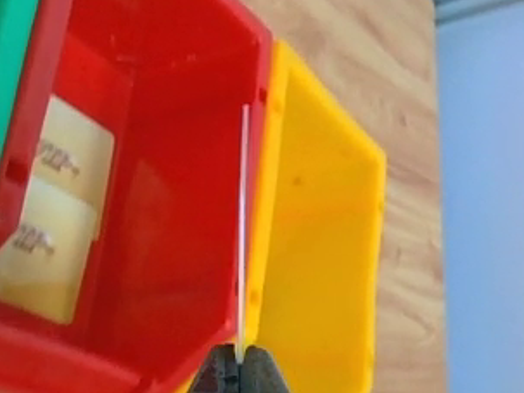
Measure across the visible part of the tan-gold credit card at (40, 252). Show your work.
Real size: about 5.5 cm
Opposite edges: (19, 307), (65, 191)
Size in pixels = sqrt((65 - 19)^2 + (307 - 191)^2) = 125 px
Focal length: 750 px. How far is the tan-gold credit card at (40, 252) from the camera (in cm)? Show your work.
Distance = focal length * real size / size in pixels = 750 * 5.5 / 125 = 33.0 cm
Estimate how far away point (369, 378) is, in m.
0.39
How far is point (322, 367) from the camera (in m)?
0.40
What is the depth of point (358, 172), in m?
0.42
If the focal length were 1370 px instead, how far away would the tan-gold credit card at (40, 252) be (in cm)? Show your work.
Distance = focal length * real size / size in pixels = 1370 * 5.5 / 125 = 60.3 cm
